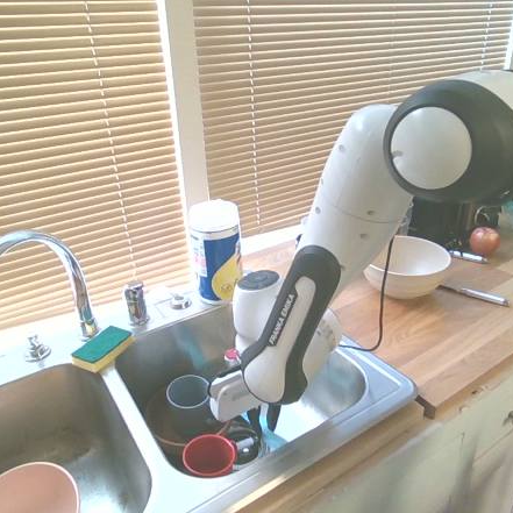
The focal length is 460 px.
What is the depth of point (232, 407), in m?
0.786
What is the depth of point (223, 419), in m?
0.786
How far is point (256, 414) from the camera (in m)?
0.834
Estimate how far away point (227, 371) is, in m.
0.773
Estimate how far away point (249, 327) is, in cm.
72.4
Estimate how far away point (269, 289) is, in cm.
70.3
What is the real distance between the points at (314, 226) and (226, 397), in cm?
37.0
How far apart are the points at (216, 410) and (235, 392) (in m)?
0.042
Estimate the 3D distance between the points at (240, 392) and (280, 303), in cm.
27.9
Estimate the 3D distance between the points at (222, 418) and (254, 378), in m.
0.199
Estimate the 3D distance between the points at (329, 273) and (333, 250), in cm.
2.8
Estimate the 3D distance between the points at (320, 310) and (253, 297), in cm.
16.5
